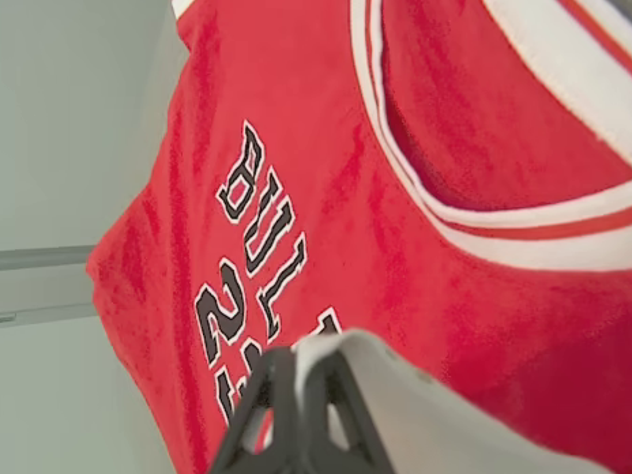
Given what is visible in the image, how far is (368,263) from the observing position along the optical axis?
23.2 centimetres

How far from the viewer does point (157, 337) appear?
43.4 cm

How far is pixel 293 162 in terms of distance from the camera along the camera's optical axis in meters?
0.271

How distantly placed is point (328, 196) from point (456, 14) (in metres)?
0.086

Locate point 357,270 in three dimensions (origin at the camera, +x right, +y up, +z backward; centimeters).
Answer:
(1.5, -1.2, -23.9)

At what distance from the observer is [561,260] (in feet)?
0.538

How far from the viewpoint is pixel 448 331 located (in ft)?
0.658

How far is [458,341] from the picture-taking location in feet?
0.649

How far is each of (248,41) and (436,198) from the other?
5.45 inches

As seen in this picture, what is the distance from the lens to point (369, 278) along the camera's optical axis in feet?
0.760

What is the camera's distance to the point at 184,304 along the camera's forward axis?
0.398 metres

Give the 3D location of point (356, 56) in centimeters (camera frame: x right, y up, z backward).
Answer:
(1.2, 5.7, -22.0)

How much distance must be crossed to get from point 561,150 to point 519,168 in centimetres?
1.3

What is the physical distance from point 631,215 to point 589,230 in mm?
12

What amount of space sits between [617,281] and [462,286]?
49 millimetres

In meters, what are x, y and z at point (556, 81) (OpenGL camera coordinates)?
(0.053, 0.034, -0.156)

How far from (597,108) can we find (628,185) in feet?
0.058

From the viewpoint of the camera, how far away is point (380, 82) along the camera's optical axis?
210 millimetres
